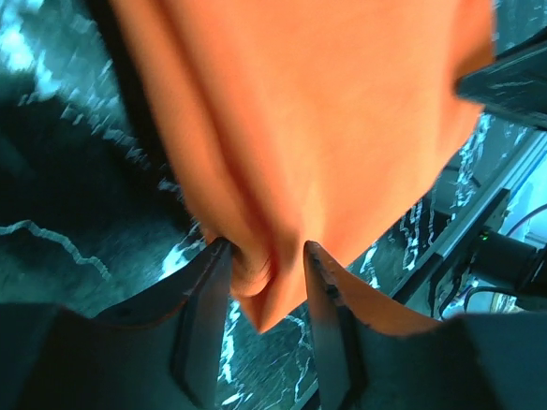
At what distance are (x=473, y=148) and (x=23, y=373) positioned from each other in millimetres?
409

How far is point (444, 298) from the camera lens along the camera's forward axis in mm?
442

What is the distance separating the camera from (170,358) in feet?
0.20

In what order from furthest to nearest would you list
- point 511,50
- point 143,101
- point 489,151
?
point 489,151 → point 511,50 → point 143,101

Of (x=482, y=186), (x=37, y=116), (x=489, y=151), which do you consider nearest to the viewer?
(x=37, y=116)

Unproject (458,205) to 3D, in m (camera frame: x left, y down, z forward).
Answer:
(-0.201, 0.000, 0.396)

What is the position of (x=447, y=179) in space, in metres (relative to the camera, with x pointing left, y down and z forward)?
(-0.164, -0.024, 0.344)

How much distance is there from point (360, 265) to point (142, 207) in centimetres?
18.9

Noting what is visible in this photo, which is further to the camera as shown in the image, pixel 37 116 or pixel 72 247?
pixel 72 247

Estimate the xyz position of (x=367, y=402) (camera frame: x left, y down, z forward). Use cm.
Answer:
(-1.7, 3.5, 6.4)

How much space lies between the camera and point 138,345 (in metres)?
0.05

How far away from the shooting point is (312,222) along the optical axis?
0.17 metres

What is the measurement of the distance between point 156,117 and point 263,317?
99 mm

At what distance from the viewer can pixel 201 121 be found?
123 mm

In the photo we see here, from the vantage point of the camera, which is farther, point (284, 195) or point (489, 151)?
point (489, 151)

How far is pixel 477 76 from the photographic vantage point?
0.22 metres

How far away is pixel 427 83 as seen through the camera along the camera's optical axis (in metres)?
0.20

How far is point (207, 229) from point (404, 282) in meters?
0.31

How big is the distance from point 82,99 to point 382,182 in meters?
0.14

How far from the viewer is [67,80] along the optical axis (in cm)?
10.8

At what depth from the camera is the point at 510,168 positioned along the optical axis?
0.49 meters

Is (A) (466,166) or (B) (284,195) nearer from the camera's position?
(B) (284,195)

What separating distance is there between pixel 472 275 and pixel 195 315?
0.47 meters
